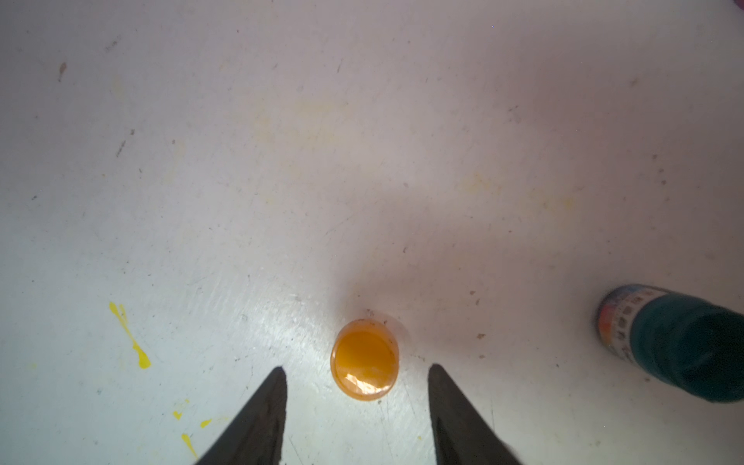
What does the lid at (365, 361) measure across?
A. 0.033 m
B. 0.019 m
A.
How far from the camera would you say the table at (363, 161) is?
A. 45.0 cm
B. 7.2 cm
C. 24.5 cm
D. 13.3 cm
D.
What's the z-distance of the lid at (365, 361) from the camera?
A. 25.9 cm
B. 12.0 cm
B.
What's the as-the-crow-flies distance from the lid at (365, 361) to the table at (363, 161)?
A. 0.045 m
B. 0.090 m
B.
